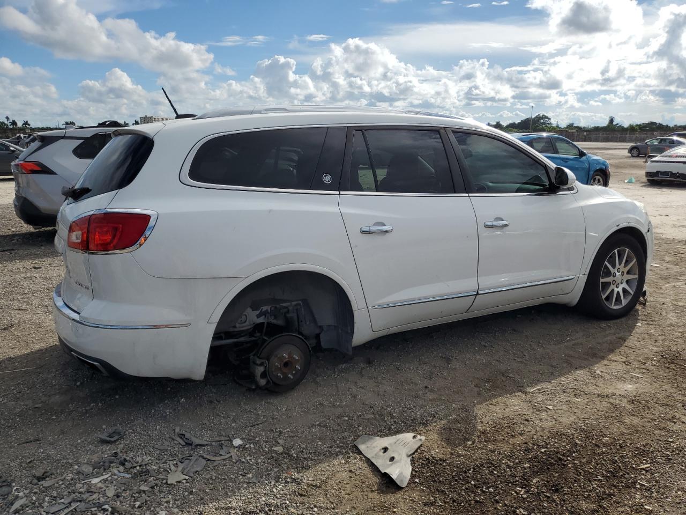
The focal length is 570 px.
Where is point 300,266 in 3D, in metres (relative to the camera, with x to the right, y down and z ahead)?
(-0.26, 0.06, 3.51)

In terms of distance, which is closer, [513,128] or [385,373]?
[385,373]

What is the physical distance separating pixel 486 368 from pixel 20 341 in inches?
151

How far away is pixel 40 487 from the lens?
9.23 ft

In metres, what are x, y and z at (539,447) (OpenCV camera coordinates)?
(1.10, 1.06, 3.18)

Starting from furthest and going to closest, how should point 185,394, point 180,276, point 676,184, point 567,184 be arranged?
point 676,184 → point 567,184 → point 185,394 → point 180,276

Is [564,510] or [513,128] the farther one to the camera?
[513,128]

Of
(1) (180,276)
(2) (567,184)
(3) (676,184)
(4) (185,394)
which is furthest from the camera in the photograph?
(3) (676,184)

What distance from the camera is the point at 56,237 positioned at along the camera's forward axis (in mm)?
3826

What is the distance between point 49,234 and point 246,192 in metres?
7.70

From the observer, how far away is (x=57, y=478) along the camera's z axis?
289 centimetres

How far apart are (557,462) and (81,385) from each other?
3095 mm

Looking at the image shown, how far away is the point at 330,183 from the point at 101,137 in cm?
643

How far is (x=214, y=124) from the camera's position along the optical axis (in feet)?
11.5

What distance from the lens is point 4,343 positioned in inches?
188

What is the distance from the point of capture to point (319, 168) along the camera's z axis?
3.74 m

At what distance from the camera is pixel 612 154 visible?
38.6m

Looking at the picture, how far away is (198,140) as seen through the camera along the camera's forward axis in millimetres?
3402

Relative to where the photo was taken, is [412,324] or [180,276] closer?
[180,276]

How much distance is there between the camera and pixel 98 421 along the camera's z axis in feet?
11.4

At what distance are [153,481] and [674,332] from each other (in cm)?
437

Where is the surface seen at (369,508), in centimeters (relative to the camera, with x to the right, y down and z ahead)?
(13, 119, 270)

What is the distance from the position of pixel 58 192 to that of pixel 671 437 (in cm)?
830
